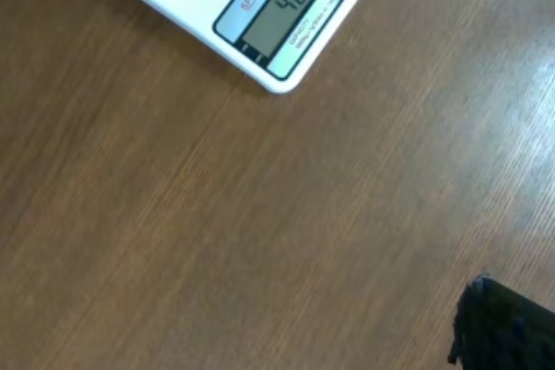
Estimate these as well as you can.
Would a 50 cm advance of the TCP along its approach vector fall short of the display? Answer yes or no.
no
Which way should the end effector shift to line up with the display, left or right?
right
